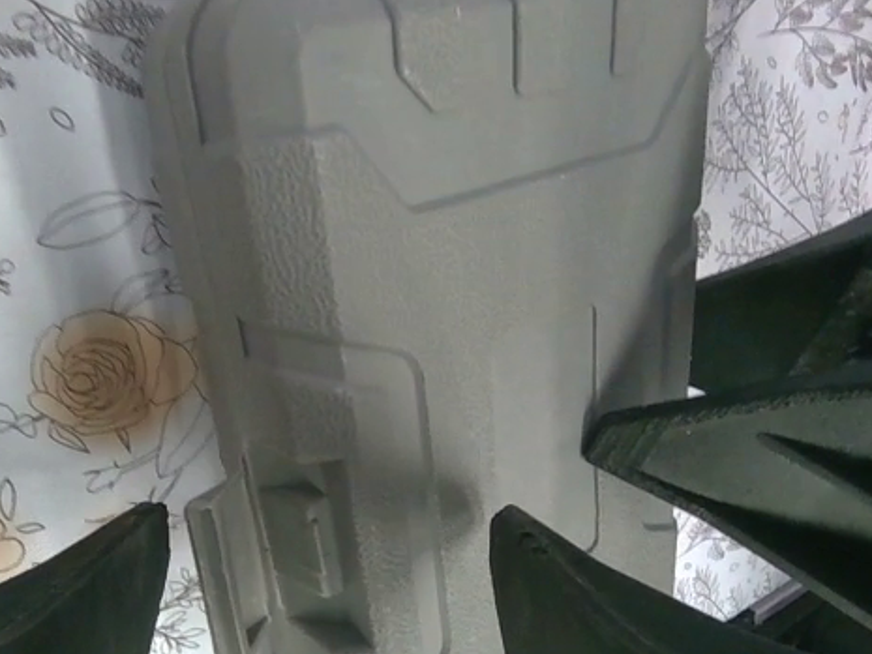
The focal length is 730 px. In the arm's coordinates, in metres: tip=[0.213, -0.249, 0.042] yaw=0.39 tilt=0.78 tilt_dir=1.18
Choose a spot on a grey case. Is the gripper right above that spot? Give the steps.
Grey case: at (428, 175)
Spot straight below the gripper: (324, 521)
Offset right in the picture ≈ 0.009 m
Offset up in the picture ≈ 0.067 m
Picture right, in the arm's axes = (cos(yaw), sin(yaw)) = (cos(0.39), sin(0.39)) = (0.925, 0.380)
Picture up, in the arm's axes = (-sin(yaw), cos(yaw)) = (-0.380, 0.925)
Move = offset right × picture right + offset up × picture up = 0.009 × (0.925, 0.380) + 0.067 × (-0.380, 0.925) = (-0.017, 0.065) m
New position = tip + move = (0.213, -0.249) + (-0.017, 0.065) = (0.196, -0.184) m
Length of the move = √((-0.017)² + 0.065²) = 0.067 m
Lined up (within 0.02 m)? 0.067 ≥ 0.02, so no
